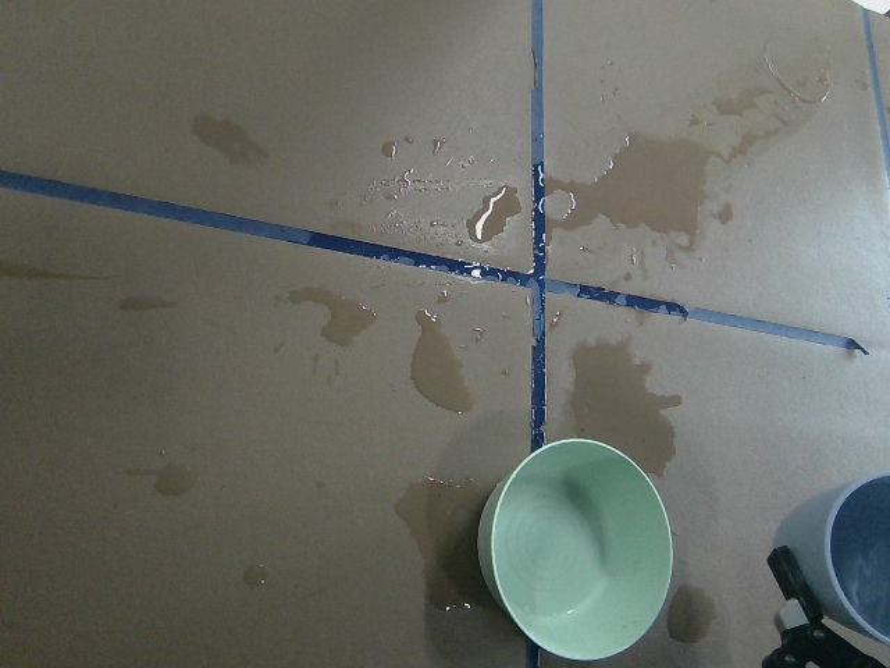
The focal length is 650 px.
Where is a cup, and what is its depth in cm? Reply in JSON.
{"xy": [576, 553], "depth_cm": 40.8}
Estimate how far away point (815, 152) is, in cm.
60.5
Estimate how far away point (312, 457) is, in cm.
36.9
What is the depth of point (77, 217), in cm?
35.6
